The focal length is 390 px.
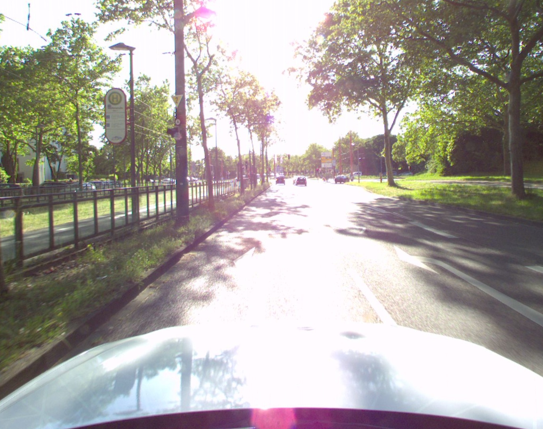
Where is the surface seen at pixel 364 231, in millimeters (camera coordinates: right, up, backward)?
(2499, -431, -10378)

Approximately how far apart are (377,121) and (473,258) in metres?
35.1

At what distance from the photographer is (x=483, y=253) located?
7.54 meters

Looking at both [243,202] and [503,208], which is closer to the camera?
[503,208]

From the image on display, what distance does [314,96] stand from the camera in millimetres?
30374

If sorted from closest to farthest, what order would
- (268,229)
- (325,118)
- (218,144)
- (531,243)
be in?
(531,243) → (268,229) → (218,144) → (325,118)

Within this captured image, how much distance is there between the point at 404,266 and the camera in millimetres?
6570

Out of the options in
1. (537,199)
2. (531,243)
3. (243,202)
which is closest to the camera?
(531,243)

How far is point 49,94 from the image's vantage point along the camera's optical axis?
94.1ft

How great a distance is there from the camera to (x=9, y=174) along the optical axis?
58570 mm

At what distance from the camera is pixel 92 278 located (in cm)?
515

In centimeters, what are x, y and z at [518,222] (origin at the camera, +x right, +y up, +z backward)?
(747, -21, -1160)

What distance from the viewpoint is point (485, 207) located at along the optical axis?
1431cm

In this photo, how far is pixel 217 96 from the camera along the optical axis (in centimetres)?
2451

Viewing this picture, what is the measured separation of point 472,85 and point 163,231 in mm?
31312

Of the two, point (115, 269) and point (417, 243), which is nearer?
point (115, 269)

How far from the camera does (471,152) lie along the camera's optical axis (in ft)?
136

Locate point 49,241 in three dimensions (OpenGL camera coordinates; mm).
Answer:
(-3336, -381, -5924)

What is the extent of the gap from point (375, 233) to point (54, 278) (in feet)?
24.7

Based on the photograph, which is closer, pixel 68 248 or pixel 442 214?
pixel 68 248

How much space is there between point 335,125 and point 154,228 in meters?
33.0

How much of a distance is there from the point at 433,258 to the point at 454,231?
11.7 feet

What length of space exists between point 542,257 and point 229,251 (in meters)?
5.88
